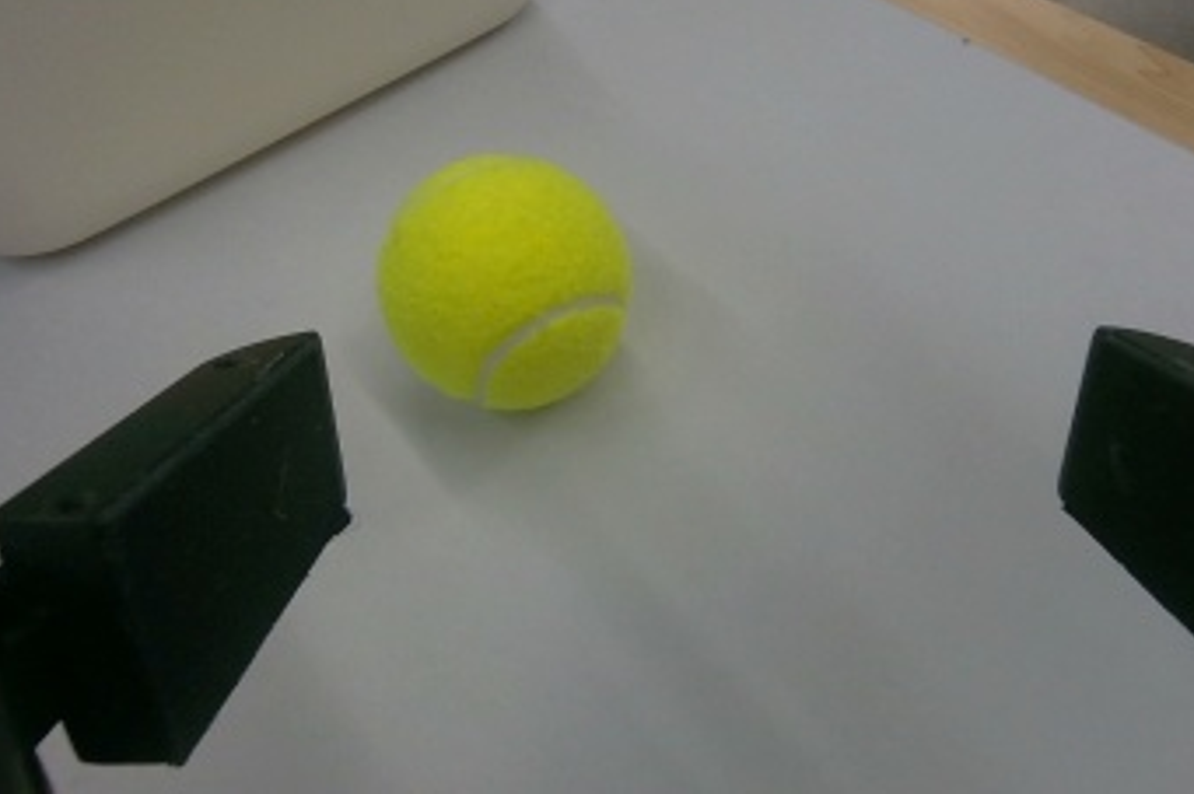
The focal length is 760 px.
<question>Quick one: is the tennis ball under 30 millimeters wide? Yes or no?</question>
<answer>No.</answer>
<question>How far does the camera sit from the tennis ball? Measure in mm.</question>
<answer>174 millimeters.</answer>
